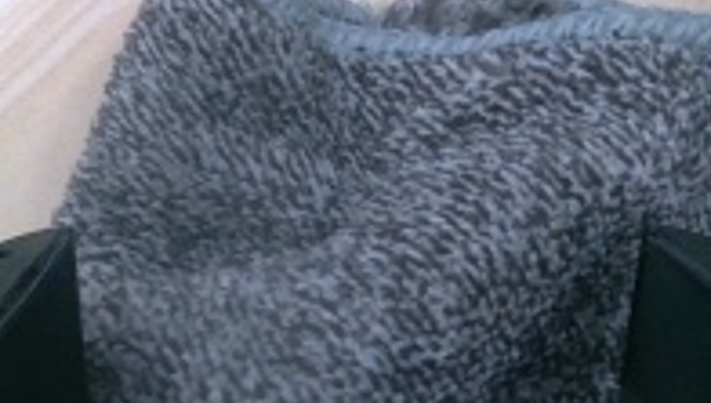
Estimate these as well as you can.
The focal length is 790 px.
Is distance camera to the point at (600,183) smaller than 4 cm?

No.

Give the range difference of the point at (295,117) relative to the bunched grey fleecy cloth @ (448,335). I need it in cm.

3.3 cm.

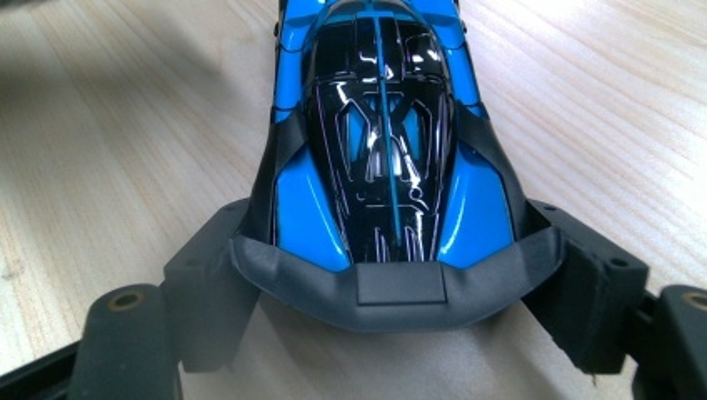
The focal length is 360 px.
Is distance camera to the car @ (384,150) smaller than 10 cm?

Yes.

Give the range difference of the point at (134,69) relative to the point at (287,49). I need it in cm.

5.0 cm.

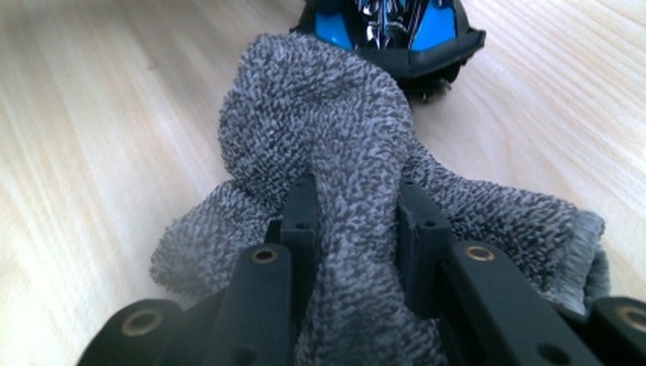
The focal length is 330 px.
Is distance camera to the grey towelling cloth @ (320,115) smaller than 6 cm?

No.

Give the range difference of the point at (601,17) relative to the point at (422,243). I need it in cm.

9.2 cm.

